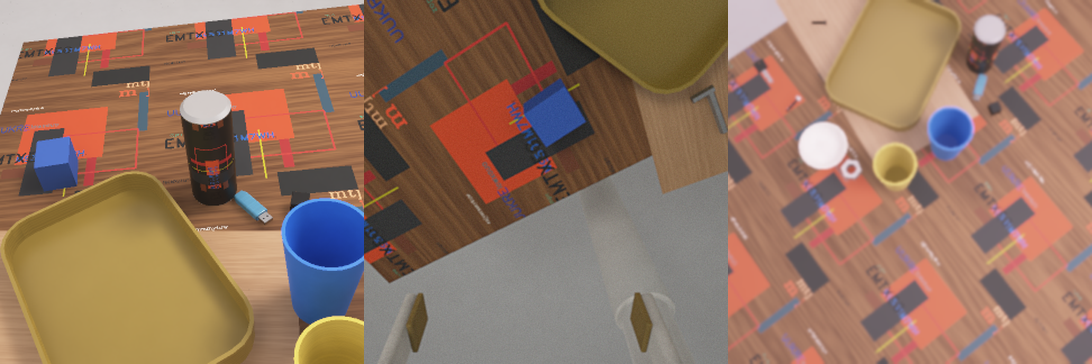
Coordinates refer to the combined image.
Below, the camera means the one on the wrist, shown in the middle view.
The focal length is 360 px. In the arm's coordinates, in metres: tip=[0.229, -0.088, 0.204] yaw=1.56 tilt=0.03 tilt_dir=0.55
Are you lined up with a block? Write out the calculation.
Block: at (553, 113)
Where the gripper would land: (523, 105)
Offset right in the picture ≈ 0.030 m
Offset up in the picture ≈ 0.003 m
Picture right, in the arm's axes = (cos(yaw), sin(yaw)) = (cos(1.56), sin(1.56)) = (0.011, 1.000)
Picture up, in the arm's axes = (-sin(yaw), cos(yaw)) = (-1.000, 0.011)
Move = offset right × picture right + offset up × picture up = 0.030 × (0.011, 1.000) + 0.003 × (-1.000, 0.011) = (-0.003, 0.030) m
Goal = tip + move = (0.229, -0.088) + (-0.003, 0.030) = (0.226, -0.058) m
Length of the move = √((-0.003)² + 0.030²) = 0.030 m
Lined up (within 0.02 m)? 0.030 ≥ 0.02, so no
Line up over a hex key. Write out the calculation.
Hex key: at (713, 106)
Where the gripper would land: (523, 105)
Offset right in the picture ≈ 0.207 m
Offset up in the picture ≈ -0.002 m
Picture right, in the arm's axes = (cos(yaw), sin(yaw)) = (cos(1.56), sin(1.56)) = (0.011, 1.000)
Picture up, in the arm's axes = (-sin(yaw), cos(yaw)) = (-1.000, 0.011)
Move = offset right × picture right + offset up × picture up = 0.207 × (0.011, 1.000) + (-0.002) × (-1.000, 0.011) = (0.004, 0.207) m
Goal = tip + move = (0.229, -0.088) + (0.004, 0.207) = (0.233, 0.119) m
Length of the move = √(0.004² + 0.207²) = 0.207 m
Lined up before moving (within 0.02 m)? 0.207 ≥ 0.02, so no
